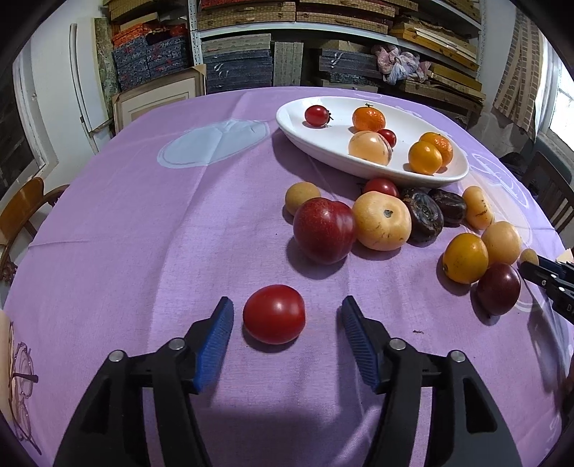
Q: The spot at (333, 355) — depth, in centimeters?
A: 10.9 cm
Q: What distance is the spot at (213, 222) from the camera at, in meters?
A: 0.172 m
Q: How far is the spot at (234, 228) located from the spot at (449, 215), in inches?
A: 7.4 in
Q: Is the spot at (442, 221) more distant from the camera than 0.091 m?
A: Yes
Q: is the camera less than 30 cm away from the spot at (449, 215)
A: Yes
